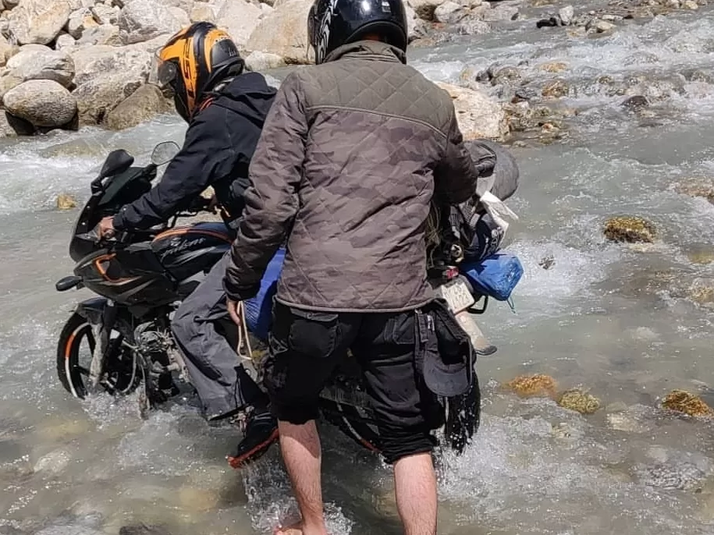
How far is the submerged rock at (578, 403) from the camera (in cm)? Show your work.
Edge pixels: (560, 395), (599, 408)
Real span: about 24.4 cm
Span in the image = sqrt((599 - 560)^2 + (408 - 395)^2) = 41 px
Focal length: about 860 px
Depth = focal length * real span / span in the image = 860 * 24.4 / 41 = 511.8 cm
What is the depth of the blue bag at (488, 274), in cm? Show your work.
Edge pixels: (460, 273), (523, 273)
Real span: about 28.9 cm
Span in the image = 523 - 460 = 63 px
Depth = focal length * real span / span in the image = 860 * 28.9 / 63 = 394.5 cm
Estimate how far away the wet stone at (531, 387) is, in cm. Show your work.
Edge pixels: (506, 385), (557, 387)
Real span: about 32.4 cm
Span in the image = sqrt((557 - 506)^2 + (387 - 385)^2) = 51 px
Depth = focal length * real span / span in the image = 860 * 32.4 / 51 = 546.4 cm
